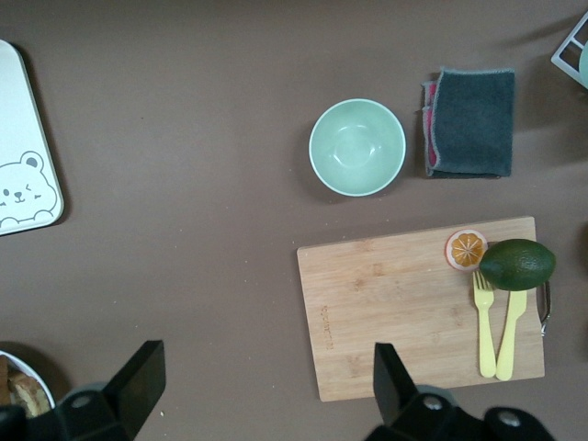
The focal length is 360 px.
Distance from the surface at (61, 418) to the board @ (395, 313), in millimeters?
The distance is about 467 mm.
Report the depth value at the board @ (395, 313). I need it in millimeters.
Depth: 510 mm.
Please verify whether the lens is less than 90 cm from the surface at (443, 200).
yes
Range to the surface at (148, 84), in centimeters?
About 50.2 cm from the camera.
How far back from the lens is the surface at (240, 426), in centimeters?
Close to 56.4 cm.
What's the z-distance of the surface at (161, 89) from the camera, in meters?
0.502 m or so.
